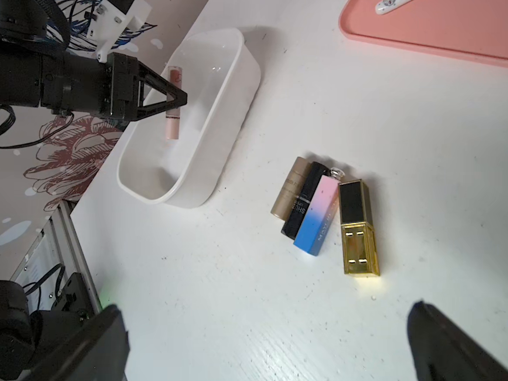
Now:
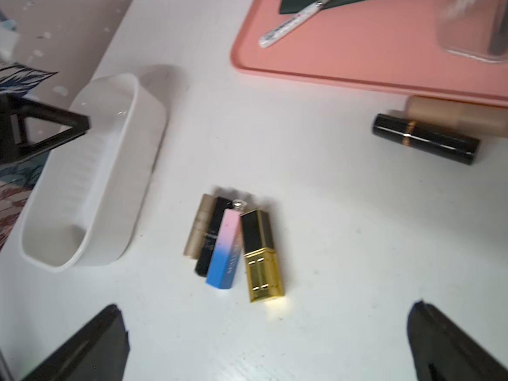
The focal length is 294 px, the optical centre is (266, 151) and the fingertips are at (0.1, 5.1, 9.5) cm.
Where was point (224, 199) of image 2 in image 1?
[320, 165]
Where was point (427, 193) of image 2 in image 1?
out of view
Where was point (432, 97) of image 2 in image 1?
out of view
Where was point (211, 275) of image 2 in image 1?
[300, 238]
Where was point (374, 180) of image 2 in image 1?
out of view
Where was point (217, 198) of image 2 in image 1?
[312, 163]
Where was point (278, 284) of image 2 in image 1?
[375, 262]
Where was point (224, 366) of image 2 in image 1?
[303, 331]
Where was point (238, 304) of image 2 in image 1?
[324, 273]
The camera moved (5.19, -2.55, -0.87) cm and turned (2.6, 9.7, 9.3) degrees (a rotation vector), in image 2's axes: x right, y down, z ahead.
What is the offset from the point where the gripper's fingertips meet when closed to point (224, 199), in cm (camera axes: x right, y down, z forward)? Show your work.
Match in image 1: (320, 165)
Lens distortion: small
With the camera's turn undone = (320, 165) rotated by (-2.6, -9.7, -9.3) degrees = (273, 173)
Parallax in x = 273 - 224 = 49 px
Pixels from centre = 273 - 266 = 7 px
Depth = (focal length × move right - pixels from centre × move ahead) / parallax = (294 × 5.19 - 7 × (-0.87)) / 49 = (1525.86 - (-6.09)) / 49 = 1531.95 / 49 = 31.3 cm
Right of the camera ≈ -4.5 cm
Down from the camera ≈ 4.8 cm
From the fingertips = (right, down, depth) - fingertips = (-4.5, 4.8, 31.3) - (0.1, 5.1, 9.5) = (-4.6, -0.3, 21.8) cm
Is that point where the fingertips would close? no
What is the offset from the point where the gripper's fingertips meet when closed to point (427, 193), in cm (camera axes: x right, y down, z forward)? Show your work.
Match in image 1: out of view, so can't triangulate
Depth ≈ 23.5 cm
Right of the camera ≈ 12.8 cm
Down from the camera ≈ 3.1 cm
From the fingertips = (right, down, depth) - fingertips = (12.8, 3.1, 23.5) - (0.1, 5.1, 9.5) = (12.7, -2.0, 14.0) cm
Is that point where the fingertips would close? no
